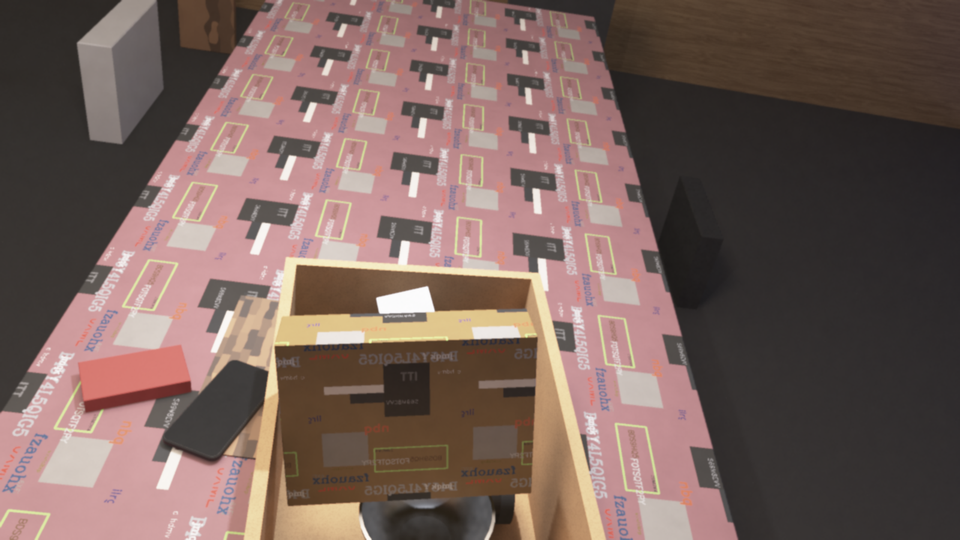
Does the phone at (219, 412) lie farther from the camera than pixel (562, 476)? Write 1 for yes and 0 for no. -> 1
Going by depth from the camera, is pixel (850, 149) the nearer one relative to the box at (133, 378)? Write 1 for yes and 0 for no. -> 0
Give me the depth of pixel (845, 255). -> Depth: 3337 mm.
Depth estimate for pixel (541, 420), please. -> 928 mm.
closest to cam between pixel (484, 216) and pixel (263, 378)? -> Pixel (263, 378) is closest.
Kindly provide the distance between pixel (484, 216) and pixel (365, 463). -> Somewhere around 713 mm.
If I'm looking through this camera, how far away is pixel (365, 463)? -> 787 mm from the camera.
